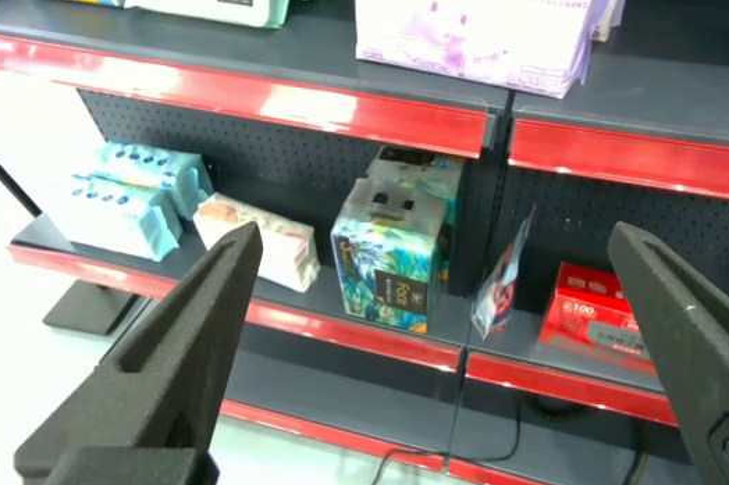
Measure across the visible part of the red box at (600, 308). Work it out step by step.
Actual size ≈ 10.4 cm
Edge pixels: (594, 345), (607, 272)
Size in pixels = √((607 − 594)² + (345 − 272)²) = 74 px
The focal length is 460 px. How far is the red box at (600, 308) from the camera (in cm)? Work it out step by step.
Distance = focal length × actual size / size in pixels = 460 × 10.4 / 74 = 64.6 cm
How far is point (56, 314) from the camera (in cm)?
134.1
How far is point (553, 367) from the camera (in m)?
0.64
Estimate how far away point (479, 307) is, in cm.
66.1
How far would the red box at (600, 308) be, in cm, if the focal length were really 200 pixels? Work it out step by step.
Distance = focal length × actual size / size in pixels = 200 × 10.4 / 74 = 28.1 cm
